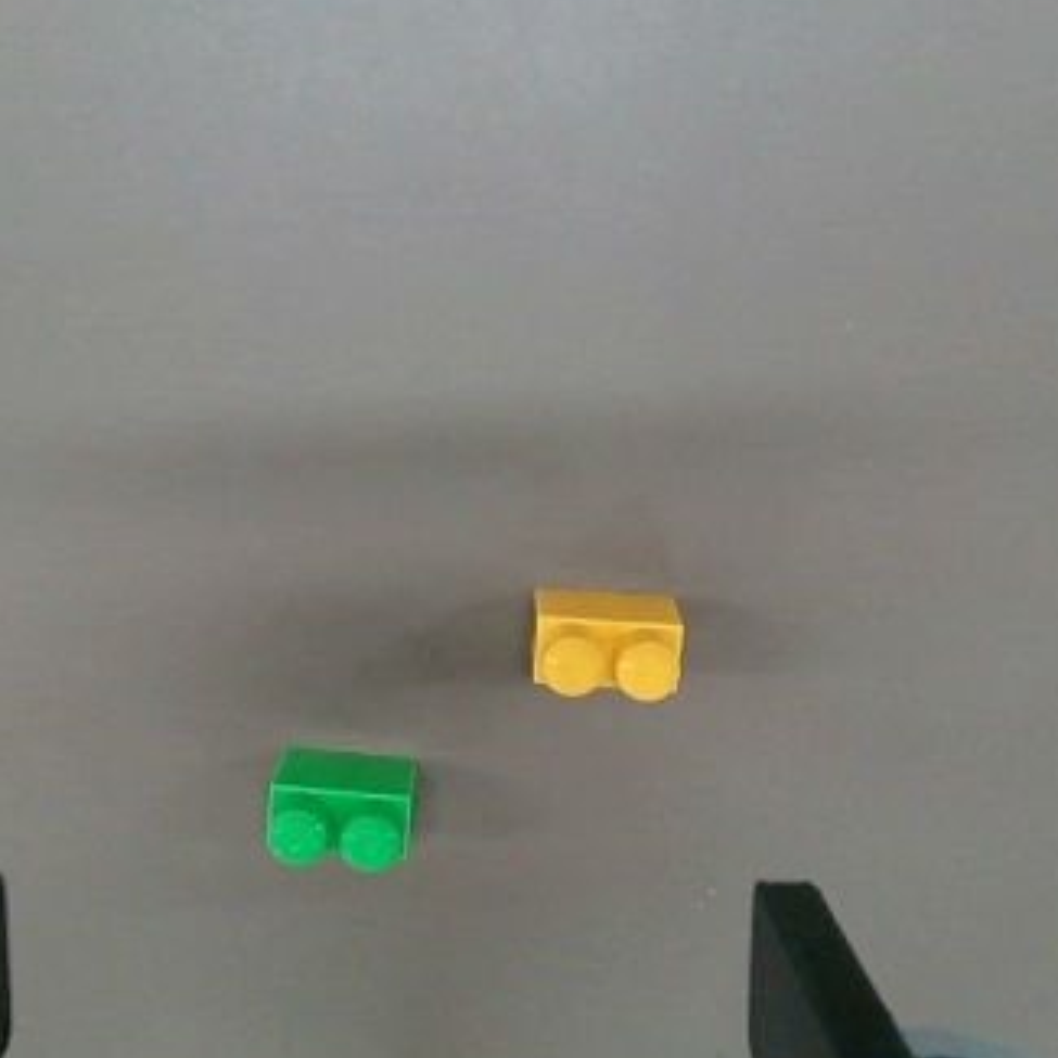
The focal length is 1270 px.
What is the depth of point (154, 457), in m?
0.557
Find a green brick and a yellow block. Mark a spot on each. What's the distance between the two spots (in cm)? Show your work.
Green brick: pixel (343, 805), depth: about 55.0 cm
Yellow block: pixel (597, 636), depth: about 52.9 cm
Difference across the image: about 13.3 cm
Depth difference = 55.0 - 52.9 = 2.1 cm
Distance = sqrt(difference across the image^2 + depth difference^2) = sqrt(13.3^2 + 2.1^2) = 13.5 cm
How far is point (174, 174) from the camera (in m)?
0.530
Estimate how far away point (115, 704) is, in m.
0.581
